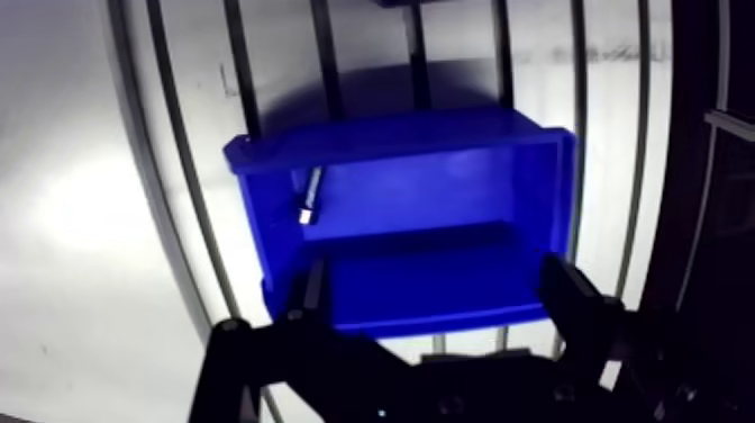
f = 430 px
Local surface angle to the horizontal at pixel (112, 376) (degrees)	0 degrees
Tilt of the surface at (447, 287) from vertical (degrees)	7 degrees
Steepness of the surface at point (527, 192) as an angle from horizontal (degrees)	90 degrees
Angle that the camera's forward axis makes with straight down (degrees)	25 degrees
